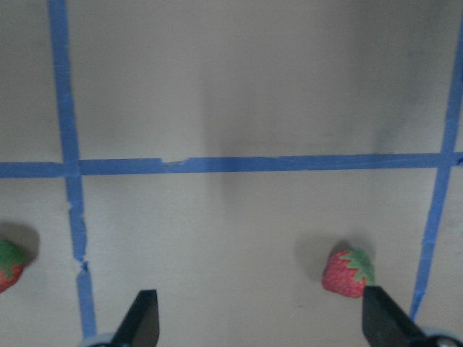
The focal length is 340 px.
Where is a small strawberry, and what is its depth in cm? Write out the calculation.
Location: (349, 271)
Edge pixels: (343, 295), (359, 249)
Apparent span = sqrt((359 - 343)^2 + (295 - 249)^2) = 49 px
Actual span ≈ 3.3 cm
Distance from the camera = focal length * actual span / apparent span = 340 * 3.3 / 49 = 22.9 cm
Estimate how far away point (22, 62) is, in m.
0.19
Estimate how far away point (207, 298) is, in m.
0.24
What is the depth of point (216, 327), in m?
0.24
